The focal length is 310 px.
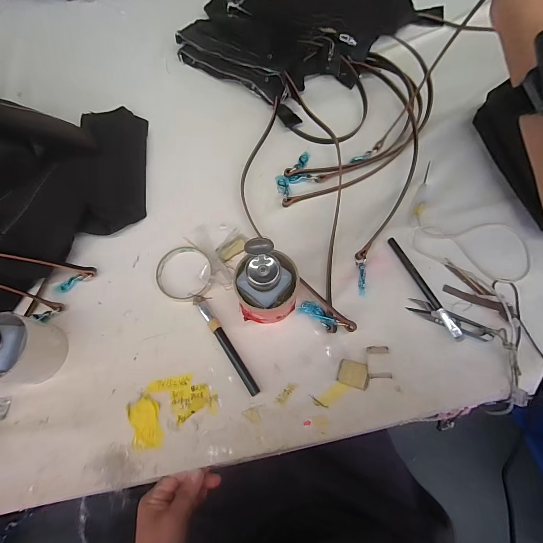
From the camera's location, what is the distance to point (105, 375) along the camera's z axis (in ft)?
1.302

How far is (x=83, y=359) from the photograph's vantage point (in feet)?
1.354

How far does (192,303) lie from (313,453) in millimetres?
318

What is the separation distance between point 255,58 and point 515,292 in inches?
22.18

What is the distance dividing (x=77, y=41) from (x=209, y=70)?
319mm

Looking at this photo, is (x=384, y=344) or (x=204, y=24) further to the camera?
(x=204, y=24)

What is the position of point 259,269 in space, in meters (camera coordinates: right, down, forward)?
(-0.013, -0.002, 0.345)

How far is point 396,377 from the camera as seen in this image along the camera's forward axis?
384mm

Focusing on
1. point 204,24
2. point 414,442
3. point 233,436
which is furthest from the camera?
point 414,442

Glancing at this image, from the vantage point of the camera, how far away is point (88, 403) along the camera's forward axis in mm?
385

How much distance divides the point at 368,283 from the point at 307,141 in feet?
0.895

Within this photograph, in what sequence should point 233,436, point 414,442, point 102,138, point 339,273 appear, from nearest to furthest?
point 233,436 → point 339,273 → point 102,138 → point 414,442

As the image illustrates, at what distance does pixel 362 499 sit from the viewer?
454mm

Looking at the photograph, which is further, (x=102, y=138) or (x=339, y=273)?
(x=102, y=138)

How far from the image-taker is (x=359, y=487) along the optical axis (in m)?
0.463

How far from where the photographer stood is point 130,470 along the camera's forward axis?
361 mm

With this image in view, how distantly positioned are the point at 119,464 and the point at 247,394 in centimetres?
16.9

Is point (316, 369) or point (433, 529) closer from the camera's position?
point (316, 369)

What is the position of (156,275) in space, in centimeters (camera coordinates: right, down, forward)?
(-17.1, 0.6, 44.8)

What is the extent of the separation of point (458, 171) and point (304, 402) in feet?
1.384

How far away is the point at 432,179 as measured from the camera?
49.0cm

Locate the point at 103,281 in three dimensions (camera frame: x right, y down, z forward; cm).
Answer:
(-25.3, 1.6, 45.4)

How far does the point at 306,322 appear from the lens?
42.3cm
